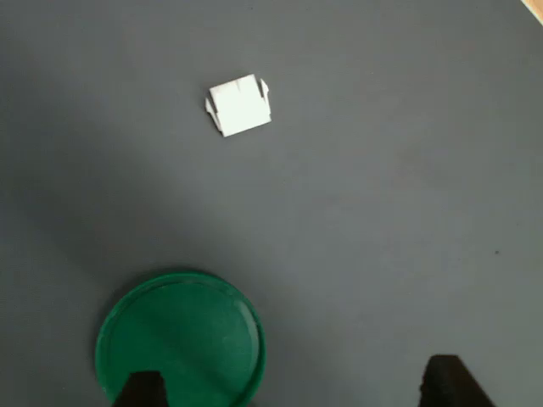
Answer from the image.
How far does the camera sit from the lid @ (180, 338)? 27.5 cm
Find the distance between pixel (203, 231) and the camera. 27.3 cm
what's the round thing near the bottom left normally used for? covering a container
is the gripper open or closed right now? open
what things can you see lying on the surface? a round green lid and a small white plastic piece
